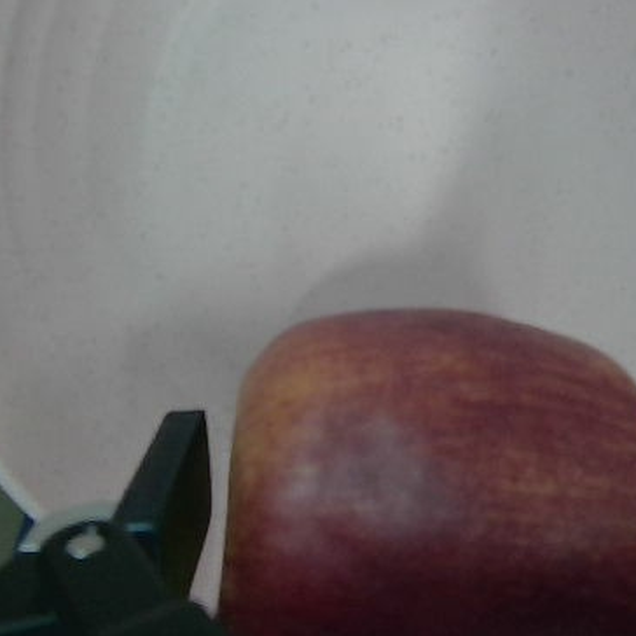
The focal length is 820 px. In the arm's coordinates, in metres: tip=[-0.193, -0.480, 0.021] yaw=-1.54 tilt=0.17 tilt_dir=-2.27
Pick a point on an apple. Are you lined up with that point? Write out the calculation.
Apple: at (455, 497)
Spot straight below the gripper: (420, 443)
Gap right in the image ≈ -0.003 m
Gap up in the image ≈ 0.020 m (measured parallel to the ground, though from here the point appears below the landing spot)
Image right, in the arm's axes = (cos(yaw), sin(yaw)) = (cos(-1.54), sin(-1.54)) = (0.031, -1.000)
Image up, in the arm's axes = (-sin(yaw), cos(yaw)) = (1.000, 0.031)
Move = gap right * image right + gap up * image up = -0.003 * (0.031, -1.000) + 0.020 * (1.000, 0.031) = (0.020, 0.004) m
New position = tip + move = (-0.193, -0.480) + (0.020, 0.004) = (-0.173, -0.476) m
Distance to move = sqrt(0.020^2 + 0.004^2) = 0.02040 m
Lined up (within 0.02 m)? 0.02040 >= 0.02, so no
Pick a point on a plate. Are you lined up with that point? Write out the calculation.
Plate: at (210, 89)
Spot straight below the gripper: (420, 443)
Gap right in the image ≈ -0.037 m
Gap up in the image ≈ 0.068 m
Image right, in the arm's axes = (cos(yaw), sin(yaw)) = (cos(-1.54), sin(-1.54)) = (0.031, -1.000)
Image up, in the arm's axes = (-sin(yaw), cos(yaw)) = (1.000, 0.031)
Move = gap right * image right + gap up * image up = -0.037 * (0.031, -1.000) + 0.068 * (1.000, 0.031) = (0.067, 0.039) m
New position = tip + move = (-0.193, -0.480) + (0.067, 0.039) = (-0.126, -0.441) m
Distance to move = sqrt(0.067^2 + 0.039^2) = 0.078 m
Lined up (within 0.02 m)? 0.078 >= 0.02, so no
